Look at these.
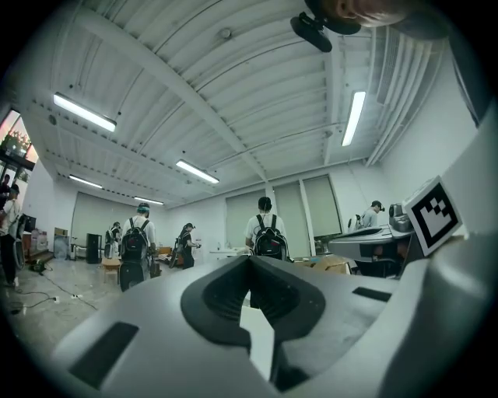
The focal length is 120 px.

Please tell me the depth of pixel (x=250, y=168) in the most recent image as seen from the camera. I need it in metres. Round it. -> 3.2 m
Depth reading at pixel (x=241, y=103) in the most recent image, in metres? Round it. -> 1.5 m
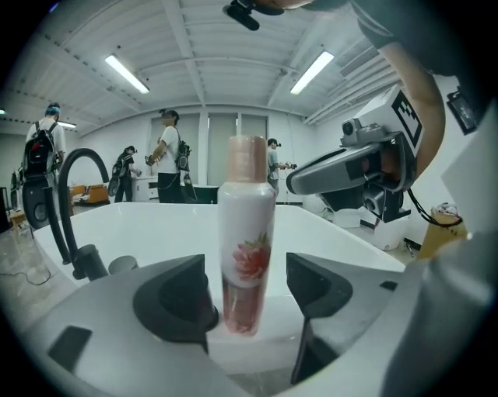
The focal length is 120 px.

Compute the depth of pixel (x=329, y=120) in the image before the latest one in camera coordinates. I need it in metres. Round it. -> 1.6 m
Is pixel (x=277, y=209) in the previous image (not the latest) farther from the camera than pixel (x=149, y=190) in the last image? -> Yes
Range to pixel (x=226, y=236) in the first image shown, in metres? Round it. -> 4.0 m
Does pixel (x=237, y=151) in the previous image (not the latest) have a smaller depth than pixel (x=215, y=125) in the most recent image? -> Yes
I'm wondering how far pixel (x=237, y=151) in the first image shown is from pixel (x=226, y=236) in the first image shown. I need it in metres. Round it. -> 2.9 m
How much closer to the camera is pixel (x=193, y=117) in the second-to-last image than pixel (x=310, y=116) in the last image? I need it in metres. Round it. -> 1.5 m
